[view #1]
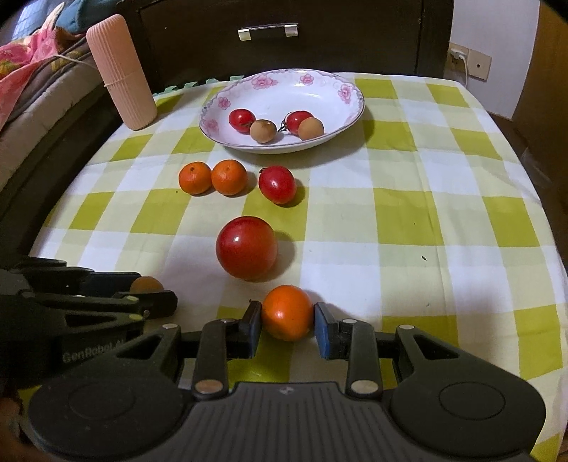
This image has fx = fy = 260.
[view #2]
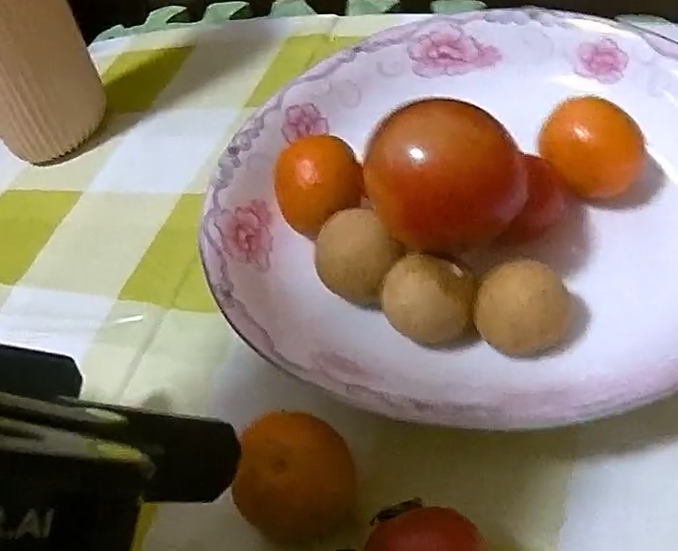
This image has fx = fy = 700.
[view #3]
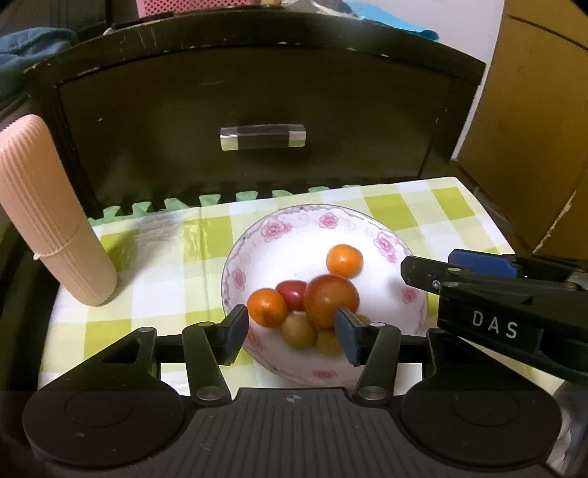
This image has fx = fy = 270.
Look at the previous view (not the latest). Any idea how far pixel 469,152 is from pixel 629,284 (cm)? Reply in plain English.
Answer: The Euclidean distance from pixel 469,152 to pixel 629,284 measures 6.5 cm.
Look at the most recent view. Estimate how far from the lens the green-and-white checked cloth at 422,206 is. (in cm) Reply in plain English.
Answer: Measured from the camera, the green-and-white checked cloth at 422,206 is 33.4 cm away.
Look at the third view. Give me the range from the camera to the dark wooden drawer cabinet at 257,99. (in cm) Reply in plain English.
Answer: Looking through the camera, the dark wooden drawer cabinet at 257,99 is about 24.6 cm away.
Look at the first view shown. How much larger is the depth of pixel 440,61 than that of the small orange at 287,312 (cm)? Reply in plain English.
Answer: The depth of pixel 440,61 exceeds that of the small orange at 287,312 by 14.7 cm.
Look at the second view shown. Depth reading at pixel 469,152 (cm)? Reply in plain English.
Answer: The range from the camera to pixel 469,152 is 17.2 cm.
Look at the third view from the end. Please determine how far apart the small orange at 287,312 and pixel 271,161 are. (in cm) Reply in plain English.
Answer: The estimated distance from pixel 271,161 to the small orange at 287,312 is 16.8 cm.
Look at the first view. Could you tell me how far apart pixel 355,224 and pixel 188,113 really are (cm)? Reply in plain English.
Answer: The distance separating pixel 355,224 and pixel 188,113 is roughly 29.0 cm.
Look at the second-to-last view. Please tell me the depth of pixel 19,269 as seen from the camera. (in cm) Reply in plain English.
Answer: The camera sees pixel 19,269 at a depth of 27.8 cm.
